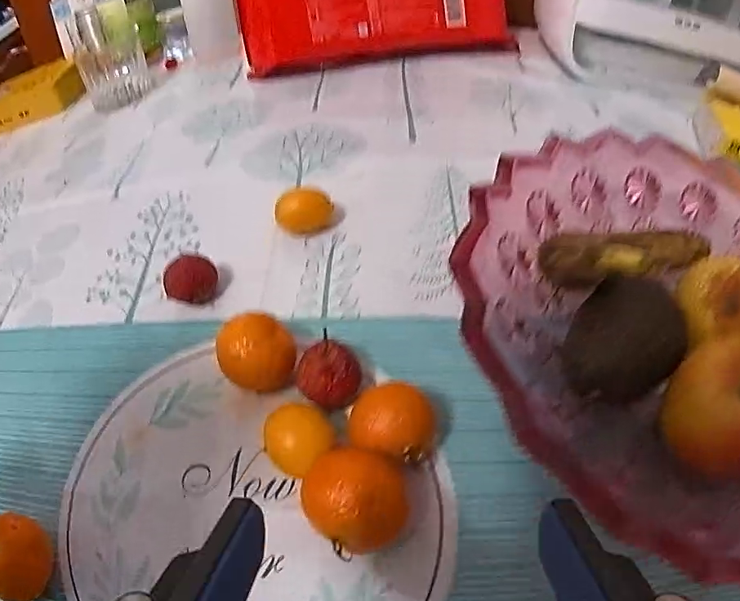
1. What depth would a depth sensor at the camera report for the point at (8, 443)? In cm, please. Answer in a sentence.
In this image, the depth of the point at (8, 443) is roughly 24cm.
2. For this image, determine the depth of the point at (193, 142). In cm, please. Tell me briefly.
The point at (193, 142) is at a depth of 42cm.
3. Of the two, the point at (444, 189) and the point at (247, 438), which one is farther back? Answer in a sentence.
Of the two, the point at (444, 189) and the point at (247, 438), the farther is the point at (444, 189).
4. In this image, which is closer: the point at (246, 171) or the point at (466, 519)? Answer in a sentence.
Between the point at (466, 519) and the point at (246, 171), the nearer to the camera turns out to be the point at (466, 519).
5. Tell me the distance from the camera to the point at (149, 146). In cm, please. Tell me briefly.
The camera is separated from the point at (149, 146) by 43cm.
